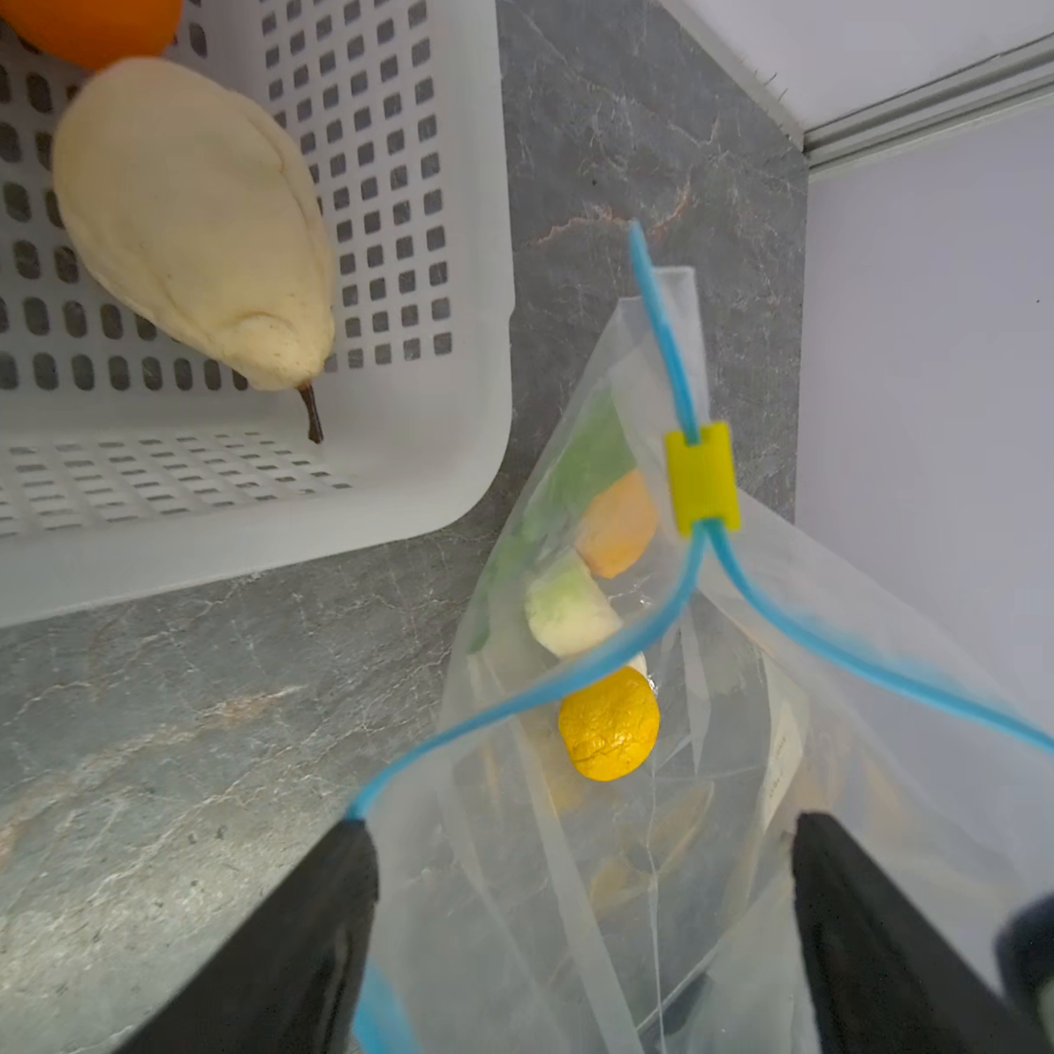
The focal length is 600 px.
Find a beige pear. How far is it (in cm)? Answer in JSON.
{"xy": [192, 213], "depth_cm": 15.7}
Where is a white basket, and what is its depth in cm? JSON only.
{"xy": [448, 269], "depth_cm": 19.1}
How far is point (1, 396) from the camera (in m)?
0.183
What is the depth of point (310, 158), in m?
0.214
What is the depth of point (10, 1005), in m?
0.193
